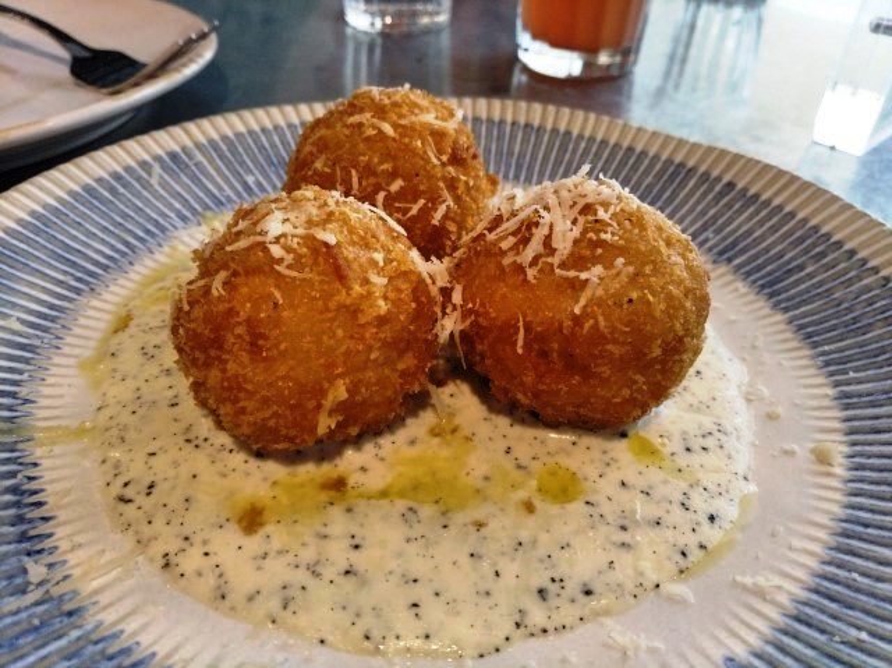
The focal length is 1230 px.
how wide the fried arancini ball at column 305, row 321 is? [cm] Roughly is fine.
Approximately 5 cm.

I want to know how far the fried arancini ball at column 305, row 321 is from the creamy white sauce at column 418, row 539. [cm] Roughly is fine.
I get 5 cm.

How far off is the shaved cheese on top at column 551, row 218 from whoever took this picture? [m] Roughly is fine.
Roughly 0.26 m.

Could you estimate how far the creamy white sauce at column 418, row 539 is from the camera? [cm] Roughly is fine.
Roughly 24 cm from the viewpoint.

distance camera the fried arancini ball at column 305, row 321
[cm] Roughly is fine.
Looks like 24 cm.

